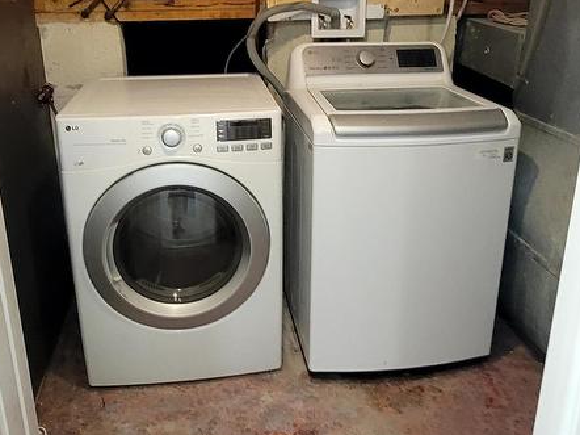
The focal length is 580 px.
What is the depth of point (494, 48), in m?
2.217
